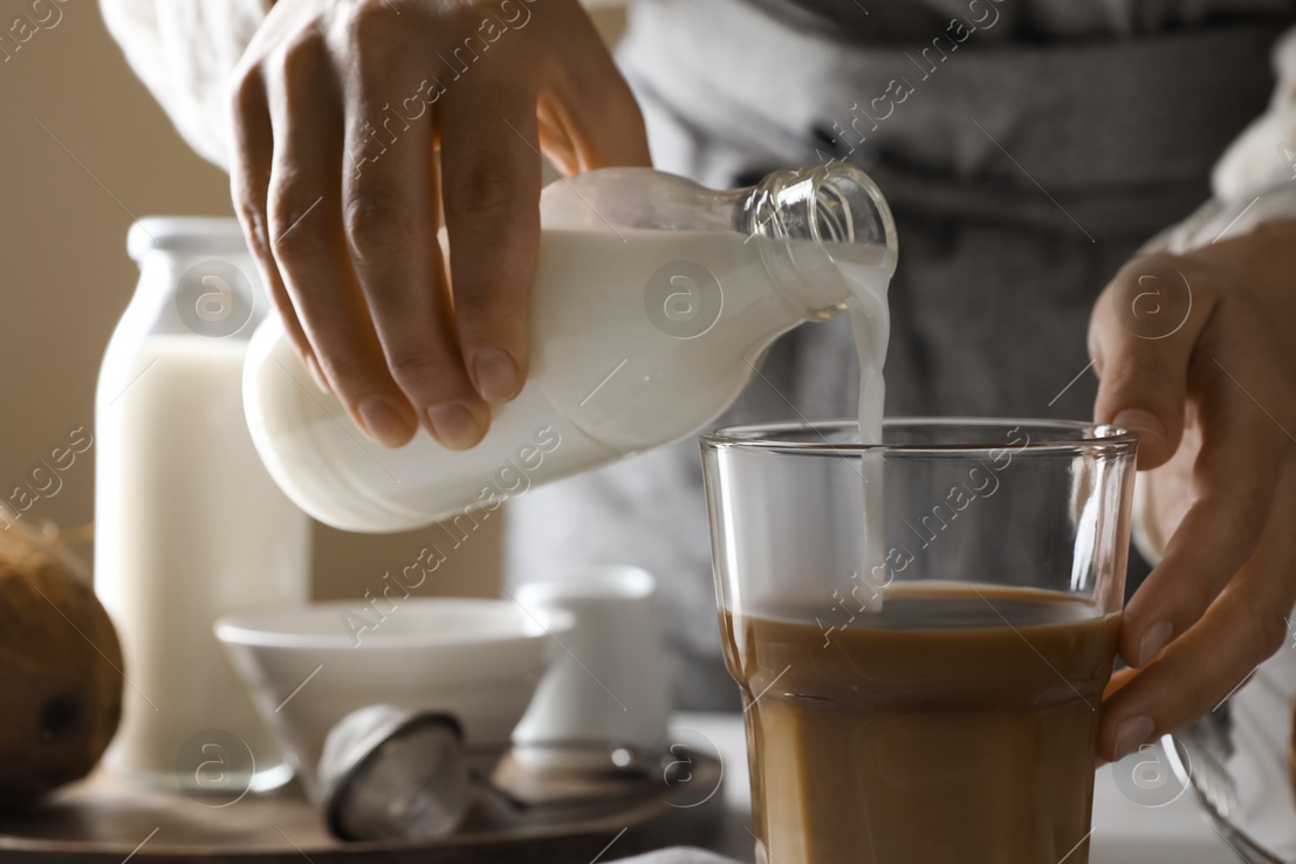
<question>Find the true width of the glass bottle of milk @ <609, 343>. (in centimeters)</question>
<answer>6.5 cm</answer>
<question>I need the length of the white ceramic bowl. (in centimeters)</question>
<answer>9.4 cm</answer>
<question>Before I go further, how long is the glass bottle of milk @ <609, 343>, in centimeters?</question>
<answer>15.4 cm</answer>
